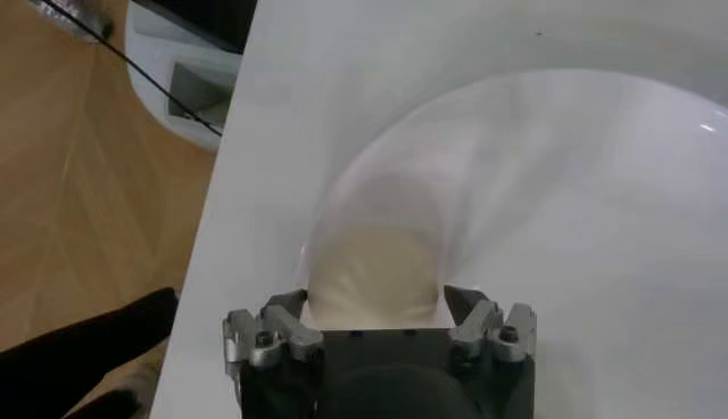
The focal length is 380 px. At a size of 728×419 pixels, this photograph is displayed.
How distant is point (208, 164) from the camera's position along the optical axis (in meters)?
1.108

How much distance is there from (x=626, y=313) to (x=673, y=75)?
14.9 centimetres

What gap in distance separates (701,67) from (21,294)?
1723 millimetres

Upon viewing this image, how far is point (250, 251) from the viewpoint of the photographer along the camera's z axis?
27.7 centimetres

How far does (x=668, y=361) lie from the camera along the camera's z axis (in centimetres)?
22.1

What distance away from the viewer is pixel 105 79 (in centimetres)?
119.1

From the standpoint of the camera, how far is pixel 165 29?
858mm

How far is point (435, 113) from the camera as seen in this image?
0.748ft

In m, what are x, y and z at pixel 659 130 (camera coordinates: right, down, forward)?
(0.166, -0.049, 0.211)

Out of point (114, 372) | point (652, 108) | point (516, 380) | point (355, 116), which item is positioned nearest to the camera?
point (516, 380)

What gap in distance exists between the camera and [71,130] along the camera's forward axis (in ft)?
3.983

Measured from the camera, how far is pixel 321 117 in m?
0.269

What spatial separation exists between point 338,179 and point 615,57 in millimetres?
192

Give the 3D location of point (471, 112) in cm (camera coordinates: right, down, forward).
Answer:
(6.3, -6.3, 22.6)

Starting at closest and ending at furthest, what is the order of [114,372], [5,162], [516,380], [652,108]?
[516,380] → [652,108] → [114,372] → [5,162]

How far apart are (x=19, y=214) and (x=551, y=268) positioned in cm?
162.6

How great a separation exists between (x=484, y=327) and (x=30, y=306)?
1597mm

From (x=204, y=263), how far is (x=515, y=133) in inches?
9.36

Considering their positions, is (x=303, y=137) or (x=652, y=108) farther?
(x=303, y=137)

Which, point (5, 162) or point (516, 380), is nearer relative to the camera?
point (516, 380)

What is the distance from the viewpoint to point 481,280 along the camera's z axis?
0.797ft

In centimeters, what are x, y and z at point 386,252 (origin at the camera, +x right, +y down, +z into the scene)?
(1.2, 2.3, 23.8)
